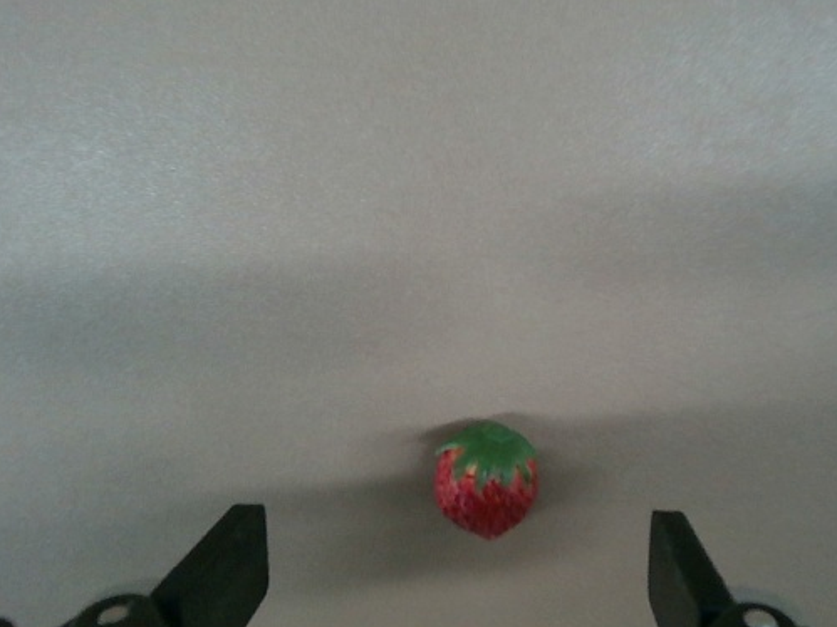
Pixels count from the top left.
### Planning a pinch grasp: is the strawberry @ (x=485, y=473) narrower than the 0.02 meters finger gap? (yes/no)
No

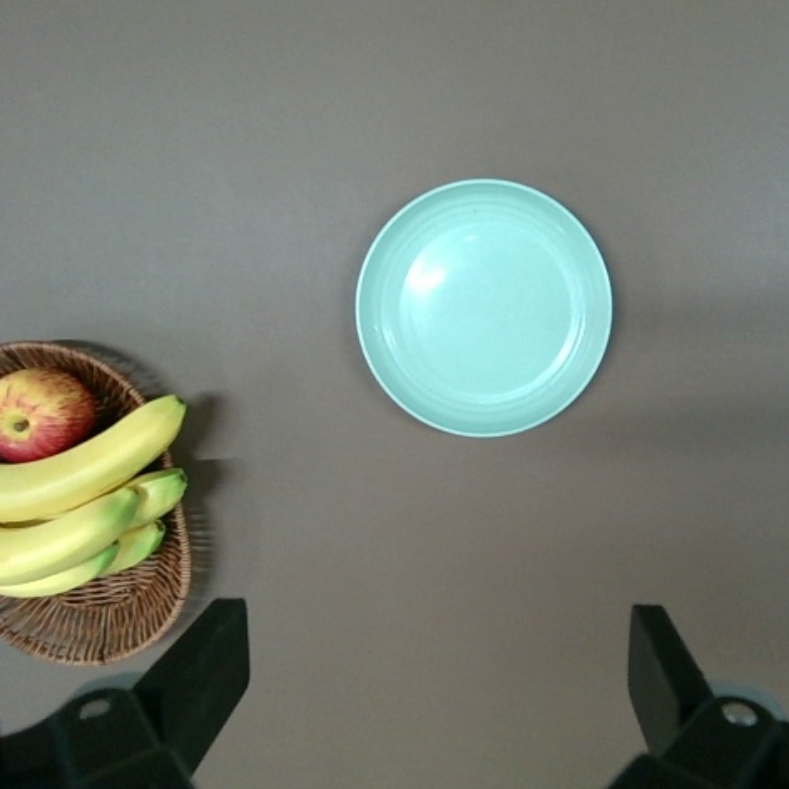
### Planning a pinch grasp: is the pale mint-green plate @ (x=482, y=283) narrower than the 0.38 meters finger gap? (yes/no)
Yes

